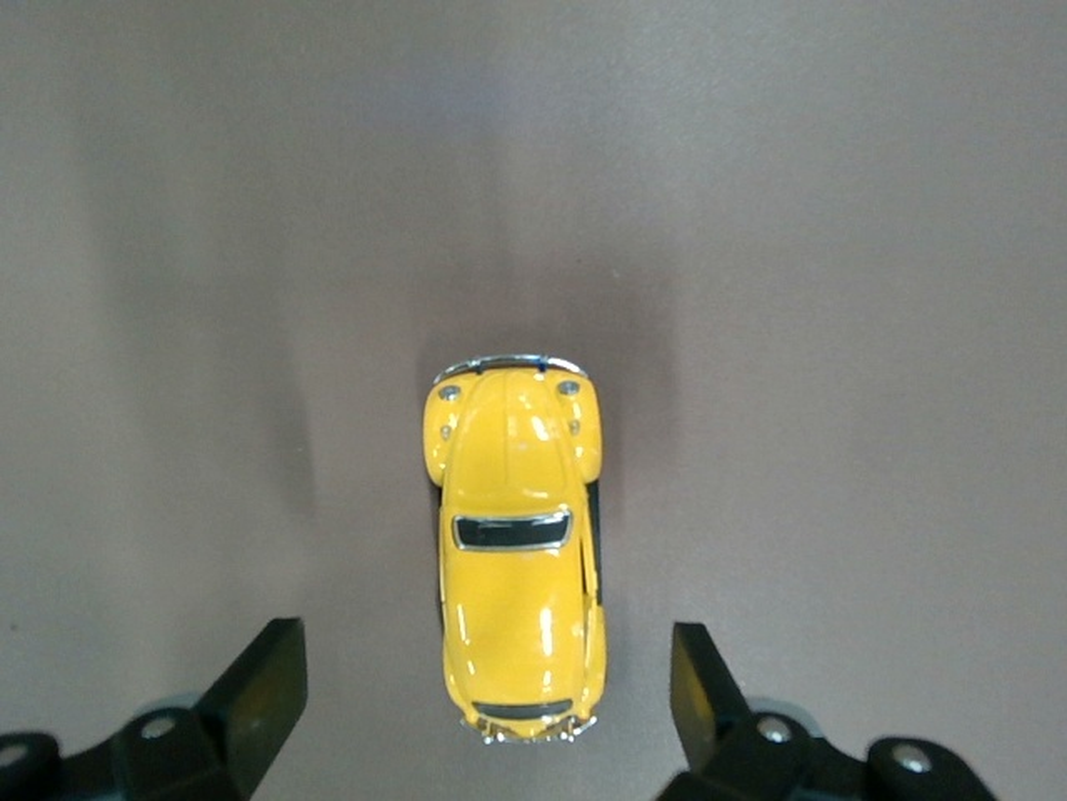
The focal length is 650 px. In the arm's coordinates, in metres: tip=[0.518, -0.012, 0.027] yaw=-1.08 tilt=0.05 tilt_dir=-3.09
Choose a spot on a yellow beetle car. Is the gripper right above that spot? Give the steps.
Yellow beetle car: at (509, 421)
Where the gripper would land: (495, 638)
Error right in the picture ≈ 0.005 m
Error up in the picture ≈ 0.055 m
Picture right, in the arm's axes = (cos(yaw), sin(yaw)) = (cos(-1.08), sin(-1.08)) = (0.471, -0.882)
Picture up, in the arm's axes = (-sin(yaw), cos(yaw)) = (0.882, 0.471)
Move = error right × picture right + error up × picture up = 0.005 × (0.471, -0.882) + 0.055 × (0.882, 0.471) = (0.051, 0.021) m
New position = tip + move = (0.518, -0.012) + (0.051, 0.021) = (0.569, 0.009) m
Distance to move = √(0.051² + 0.021²) = 0.055 m
Lined up (within 0.02 m)? 0.055 ≥ 0.02, so no
